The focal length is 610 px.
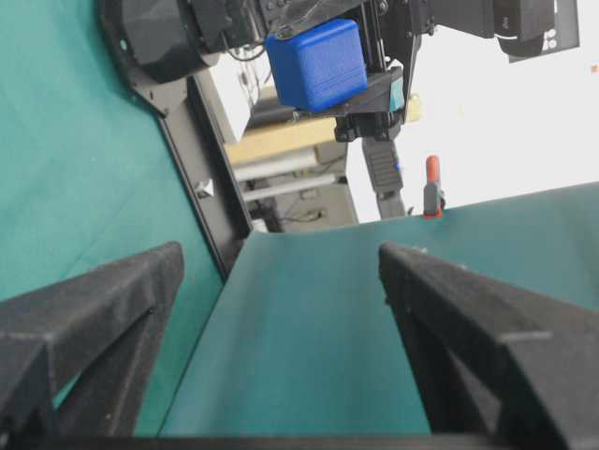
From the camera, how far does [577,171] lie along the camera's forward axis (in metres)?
2.734

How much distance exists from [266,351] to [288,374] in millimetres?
52

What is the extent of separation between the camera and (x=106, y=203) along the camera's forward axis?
24.87 inches

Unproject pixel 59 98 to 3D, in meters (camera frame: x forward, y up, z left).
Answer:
(0.578, 0.129, 0.223)

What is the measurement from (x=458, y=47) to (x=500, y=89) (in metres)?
0.261

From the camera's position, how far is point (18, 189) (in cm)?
50.7

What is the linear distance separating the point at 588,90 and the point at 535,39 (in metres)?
2.499

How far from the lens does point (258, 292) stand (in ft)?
2.695

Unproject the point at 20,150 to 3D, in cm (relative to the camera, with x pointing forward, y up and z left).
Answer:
(51.6, 7.1, 23.3)

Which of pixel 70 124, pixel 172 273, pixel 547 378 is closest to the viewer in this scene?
pixel 547 378

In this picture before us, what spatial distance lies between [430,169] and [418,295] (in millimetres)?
882

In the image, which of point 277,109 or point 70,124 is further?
point 277,109

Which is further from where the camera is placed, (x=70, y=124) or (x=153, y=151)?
(x=153, y=151)

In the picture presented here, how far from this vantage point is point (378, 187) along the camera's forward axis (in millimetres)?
2267

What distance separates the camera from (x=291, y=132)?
1.956m

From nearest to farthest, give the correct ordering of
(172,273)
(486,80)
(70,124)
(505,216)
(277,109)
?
(172,273)
(70,124)
(505,216)
(277,109)
(486,80)

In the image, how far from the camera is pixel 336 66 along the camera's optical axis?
329 millimetres

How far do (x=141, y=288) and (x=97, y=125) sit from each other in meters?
0.556

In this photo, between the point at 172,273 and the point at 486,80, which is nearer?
the point at 172,273

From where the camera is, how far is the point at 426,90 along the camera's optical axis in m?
2.642

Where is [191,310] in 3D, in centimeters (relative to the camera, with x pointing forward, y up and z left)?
(78.9, -9.8, 13.4)

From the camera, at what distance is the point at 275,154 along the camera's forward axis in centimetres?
204.2

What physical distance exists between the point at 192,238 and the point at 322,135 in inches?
47.83
